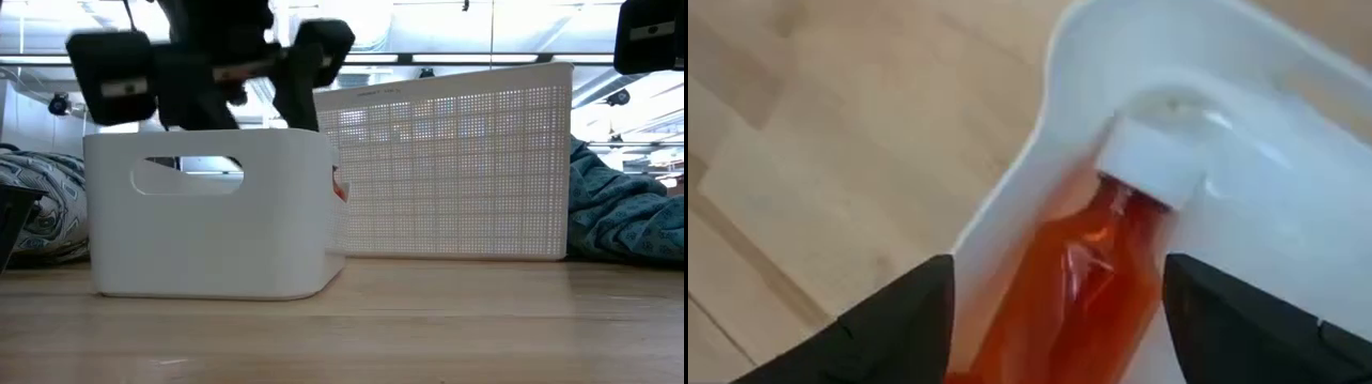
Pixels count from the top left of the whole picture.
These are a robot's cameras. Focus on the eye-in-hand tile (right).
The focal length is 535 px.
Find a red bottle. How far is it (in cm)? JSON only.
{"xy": [1067, 307], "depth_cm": 15.8}
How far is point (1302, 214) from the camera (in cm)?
16.1
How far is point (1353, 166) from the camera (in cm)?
15.7
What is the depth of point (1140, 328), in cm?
16.3
